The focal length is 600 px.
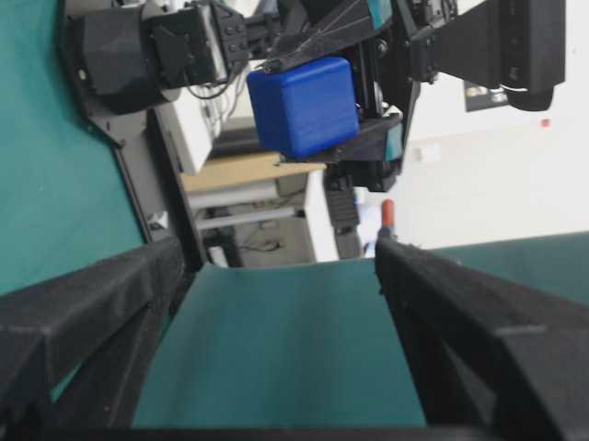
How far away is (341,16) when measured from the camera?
0.30 metres

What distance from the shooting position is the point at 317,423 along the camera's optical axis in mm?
633

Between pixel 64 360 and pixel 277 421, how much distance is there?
0.58 metres

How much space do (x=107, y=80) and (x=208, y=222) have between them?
1221 millimetres

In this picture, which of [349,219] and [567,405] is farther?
[349,219]

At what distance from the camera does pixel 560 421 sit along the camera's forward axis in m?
0.08

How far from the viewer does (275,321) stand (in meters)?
0.80

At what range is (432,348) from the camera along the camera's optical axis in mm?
128

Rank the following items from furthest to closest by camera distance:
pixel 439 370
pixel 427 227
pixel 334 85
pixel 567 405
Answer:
pixel 427 227 → pixel 334 85 → pixel 439 370 → pixel 567 405

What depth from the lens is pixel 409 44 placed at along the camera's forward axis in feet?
1.15

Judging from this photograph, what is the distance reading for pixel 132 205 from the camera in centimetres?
76.8

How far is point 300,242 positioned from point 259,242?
145 mm

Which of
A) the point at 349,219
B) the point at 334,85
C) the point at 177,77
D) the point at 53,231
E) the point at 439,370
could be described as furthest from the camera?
the point at 349,219

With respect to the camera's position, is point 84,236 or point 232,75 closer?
point 84,236

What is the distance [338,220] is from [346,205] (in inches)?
2.51

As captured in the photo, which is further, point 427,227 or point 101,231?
point 427,227

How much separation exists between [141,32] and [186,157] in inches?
15.51

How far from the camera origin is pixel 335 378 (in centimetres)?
68.7

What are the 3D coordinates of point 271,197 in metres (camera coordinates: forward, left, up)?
(2.011, 0.063, 0.107)

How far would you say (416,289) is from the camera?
12.7cm

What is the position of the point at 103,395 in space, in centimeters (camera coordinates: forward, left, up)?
(11.9, 3.7, -3.3)

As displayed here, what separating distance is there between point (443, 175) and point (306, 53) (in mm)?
2207

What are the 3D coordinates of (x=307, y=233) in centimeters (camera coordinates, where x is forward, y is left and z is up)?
(182.8, -5.2, -1.2)
